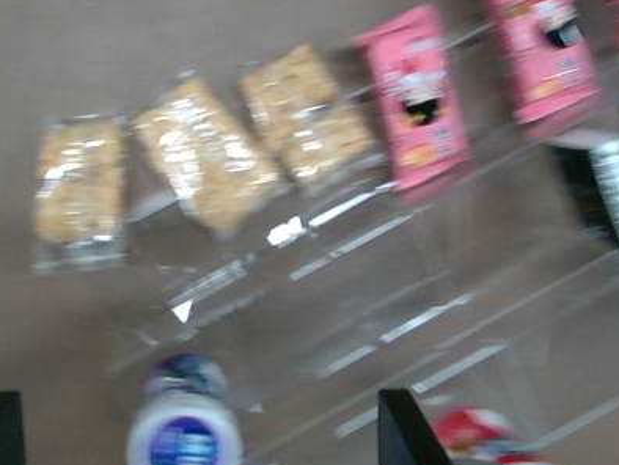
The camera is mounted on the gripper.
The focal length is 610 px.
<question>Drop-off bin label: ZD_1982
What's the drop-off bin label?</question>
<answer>ZD_1982</answer>
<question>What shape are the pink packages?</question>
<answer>The pink packages are rectangular.</answer>
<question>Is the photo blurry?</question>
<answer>Yes, it's blurry.</answer>
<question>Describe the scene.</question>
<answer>A blurry view shows clear-wrapped tan snacks and pink packages in a row on a brownish surface, next to a clear plastic tray or rack. A white and purple container is near the bottom, with something red and white further right. Dark gripper fingers show at the bottom edge.</answer>
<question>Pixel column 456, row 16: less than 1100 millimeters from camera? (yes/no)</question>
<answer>yes</answer>
